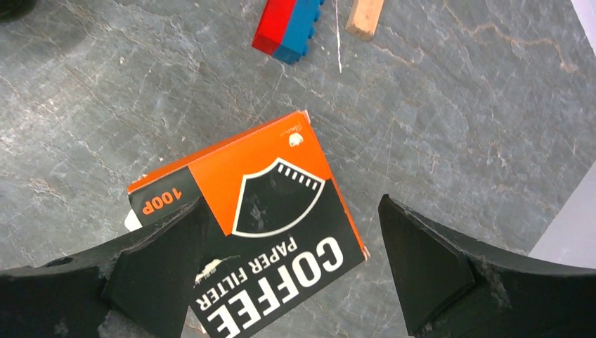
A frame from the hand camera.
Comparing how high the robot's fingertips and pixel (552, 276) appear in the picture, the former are higher.
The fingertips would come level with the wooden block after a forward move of 0.204 m.
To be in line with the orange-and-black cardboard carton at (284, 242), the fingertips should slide 0.007 m left.
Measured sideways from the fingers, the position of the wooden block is 0.063 m right.
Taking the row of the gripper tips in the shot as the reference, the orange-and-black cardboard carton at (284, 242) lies below it.
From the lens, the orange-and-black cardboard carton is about 0.223 m away.
